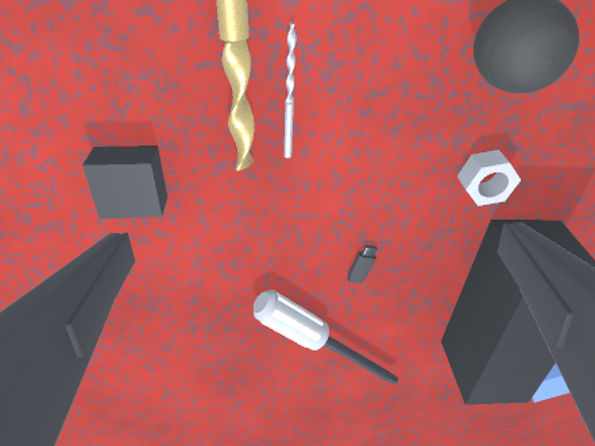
estimated depth of the screwdriver at 308,330 = 294 mm
depth at the ball at 526,43 = 163 mm
the block at 126,181 depth estimate = 214 mm
estimated 3D distance, the nut at 495,183 to the screwdriver at 308,330 = 146 mm
distance from camera to the point at 217,186 = 240 mm
farther from lens, the point at 33,99 or the nut at 495,183 = the nut at 495,183
the plug at 362,264 camera depth = 279 mm
nearer of the point at 397,84 and the point at 413,291 = the point at 397,84
